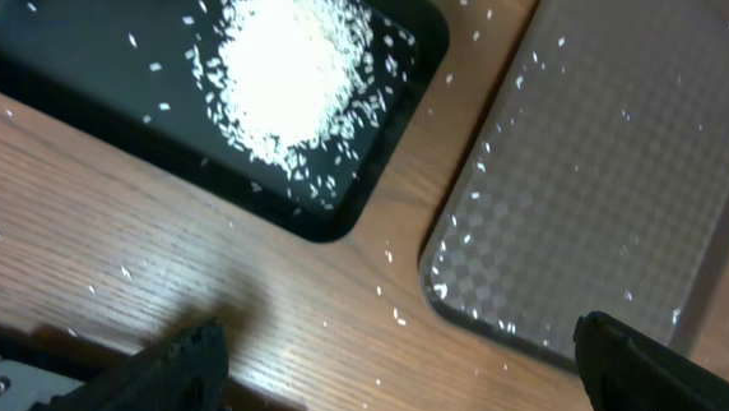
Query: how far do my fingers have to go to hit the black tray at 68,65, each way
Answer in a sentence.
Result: To touch the black tray at 68,65, the robot must shift its gripper 21.2cm to the left, 2.8cm up and 20.0cm forward.
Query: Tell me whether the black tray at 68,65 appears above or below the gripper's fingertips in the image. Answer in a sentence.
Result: The black tray at 68,65 appears above the gripper's fingertips in the image.
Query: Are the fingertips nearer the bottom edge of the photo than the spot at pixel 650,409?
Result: No.
